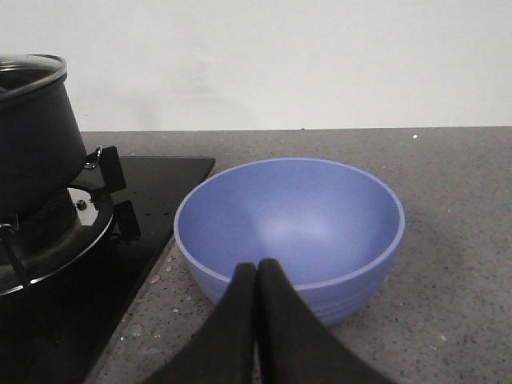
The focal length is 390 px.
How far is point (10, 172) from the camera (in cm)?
27.7
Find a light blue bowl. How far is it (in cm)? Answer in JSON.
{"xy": [322, 216], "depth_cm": 32.0}
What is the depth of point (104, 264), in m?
0.329
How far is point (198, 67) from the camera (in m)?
0.557
